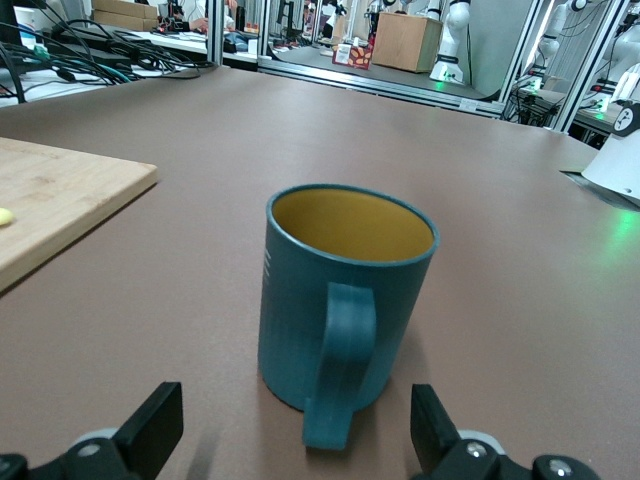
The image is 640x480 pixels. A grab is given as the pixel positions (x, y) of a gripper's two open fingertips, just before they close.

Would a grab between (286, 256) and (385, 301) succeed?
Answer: No

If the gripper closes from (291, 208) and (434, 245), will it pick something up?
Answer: No

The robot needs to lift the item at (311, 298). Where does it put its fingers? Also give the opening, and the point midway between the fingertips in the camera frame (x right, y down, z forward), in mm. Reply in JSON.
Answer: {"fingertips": [[260, 241], [422, 322]], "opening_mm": 90, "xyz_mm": [5, 16, 183]}

